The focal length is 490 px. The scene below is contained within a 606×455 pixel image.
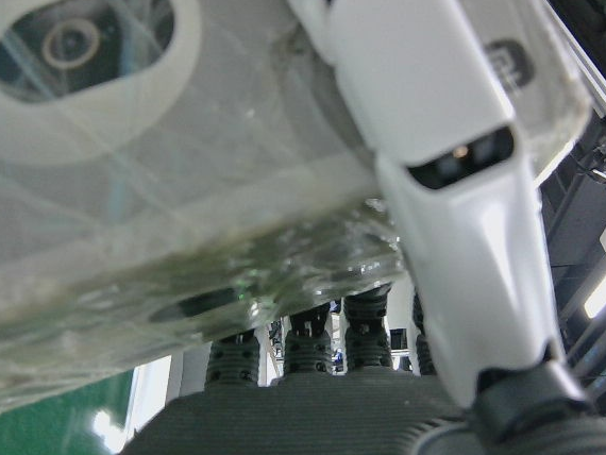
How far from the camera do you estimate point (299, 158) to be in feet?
0.274

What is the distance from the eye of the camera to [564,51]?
8.0cm

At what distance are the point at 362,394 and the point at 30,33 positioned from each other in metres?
0.090

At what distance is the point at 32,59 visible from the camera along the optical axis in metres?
0.088

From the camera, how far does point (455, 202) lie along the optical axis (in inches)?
2.68

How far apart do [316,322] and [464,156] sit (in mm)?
135

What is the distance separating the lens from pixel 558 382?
6.8 cm

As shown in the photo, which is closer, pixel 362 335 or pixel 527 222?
pixel 527 222

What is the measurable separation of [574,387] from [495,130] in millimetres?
38

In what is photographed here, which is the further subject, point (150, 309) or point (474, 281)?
point (150, 309)

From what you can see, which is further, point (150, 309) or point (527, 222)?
point (150, 309)

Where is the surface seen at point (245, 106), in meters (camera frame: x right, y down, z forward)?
(-0.010, -0.021, 0.084)

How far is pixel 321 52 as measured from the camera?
7.6cm

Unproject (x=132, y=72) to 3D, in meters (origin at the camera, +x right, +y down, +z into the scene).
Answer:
(-0.030, -0.027, 0.086)

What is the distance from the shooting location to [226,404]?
98mm

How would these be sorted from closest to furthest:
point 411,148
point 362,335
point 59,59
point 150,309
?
point 411,148 < point 59,59 < point 150,309 < point 362,335

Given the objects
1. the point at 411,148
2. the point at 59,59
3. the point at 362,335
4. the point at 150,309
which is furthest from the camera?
the point at 362,335

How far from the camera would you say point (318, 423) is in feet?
0.291

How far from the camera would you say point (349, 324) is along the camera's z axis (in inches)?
7.64

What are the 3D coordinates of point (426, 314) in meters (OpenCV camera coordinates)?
(0.020, 0.014, 0.079)

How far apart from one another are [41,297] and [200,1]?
2.28 inches

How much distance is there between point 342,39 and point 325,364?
0.468ft

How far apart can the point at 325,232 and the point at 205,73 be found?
3.5 cm
